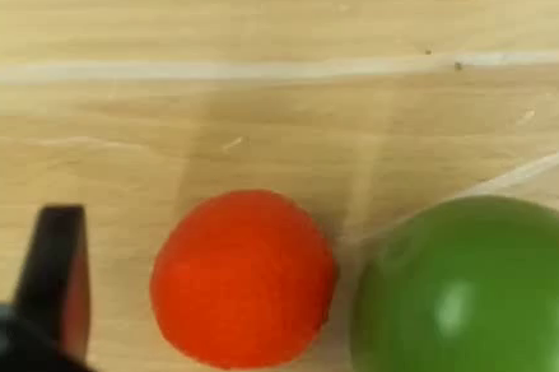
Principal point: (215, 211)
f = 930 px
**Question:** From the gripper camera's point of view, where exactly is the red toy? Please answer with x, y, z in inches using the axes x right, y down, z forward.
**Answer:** [0.3, 0.6, 8.3]

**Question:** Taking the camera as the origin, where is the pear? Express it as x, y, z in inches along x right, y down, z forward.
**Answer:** [2.4, 0.9, 7.7]

